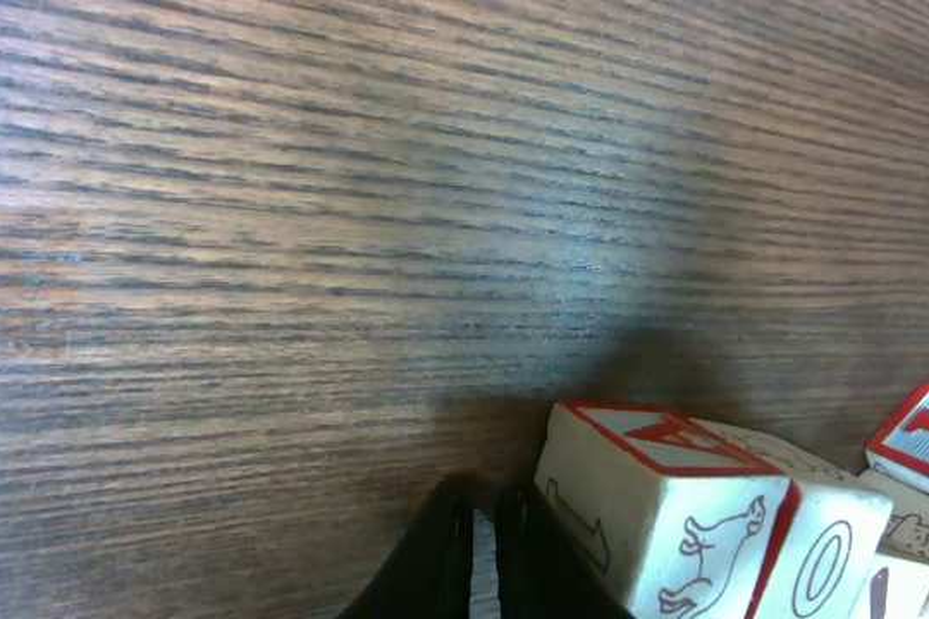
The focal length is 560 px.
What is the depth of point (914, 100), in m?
0.128
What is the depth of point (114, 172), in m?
0.066
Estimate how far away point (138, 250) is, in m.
0.069
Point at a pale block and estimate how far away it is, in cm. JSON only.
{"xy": [664, 496], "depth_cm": 7.6}
